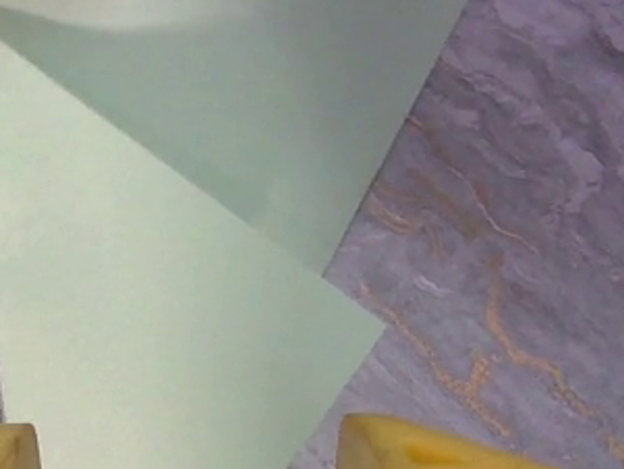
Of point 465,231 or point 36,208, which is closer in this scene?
point 36,208

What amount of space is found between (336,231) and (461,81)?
0.176ft

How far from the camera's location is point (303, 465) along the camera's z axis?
0.174 meters

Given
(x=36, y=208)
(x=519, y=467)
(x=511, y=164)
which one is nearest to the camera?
(x=519, y=467)

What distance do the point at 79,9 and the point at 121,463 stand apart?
0.279 feet

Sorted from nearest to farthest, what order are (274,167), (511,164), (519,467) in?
(519,467)
(274,167)
(511,164)

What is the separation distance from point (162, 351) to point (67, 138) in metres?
0.041

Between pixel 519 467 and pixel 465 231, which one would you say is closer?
pixel 519 467

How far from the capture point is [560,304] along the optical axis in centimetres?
19.0

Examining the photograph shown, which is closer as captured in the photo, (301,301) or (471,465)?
(471,465)

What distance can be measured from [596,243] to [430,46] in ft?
0.200

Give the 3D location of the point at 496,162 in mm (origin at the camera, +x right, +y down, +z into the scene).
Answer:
(43, -18, 202)

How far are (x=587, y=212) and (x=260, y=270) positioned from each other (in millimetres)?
91

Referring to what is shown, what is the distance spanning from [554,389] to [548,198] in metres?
0.044

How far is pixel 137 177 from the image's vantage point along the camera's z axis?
139mm

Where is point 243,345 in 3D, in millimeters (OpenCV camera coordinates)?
(-12, 19, 143)

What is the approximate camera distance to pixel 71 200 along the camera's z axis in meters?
0.137

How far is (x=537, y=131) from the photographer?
8.09 inches

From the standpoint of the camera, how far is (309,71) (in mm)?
184

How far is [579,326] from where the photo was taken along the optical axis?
0.617ft

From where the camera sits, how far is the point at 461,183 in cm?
19.9

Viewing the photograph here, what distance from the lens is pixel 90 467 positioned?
143 mm

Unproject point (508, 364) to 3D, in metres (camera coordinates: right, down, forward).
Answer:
(0.041, 0.027, 0.184)
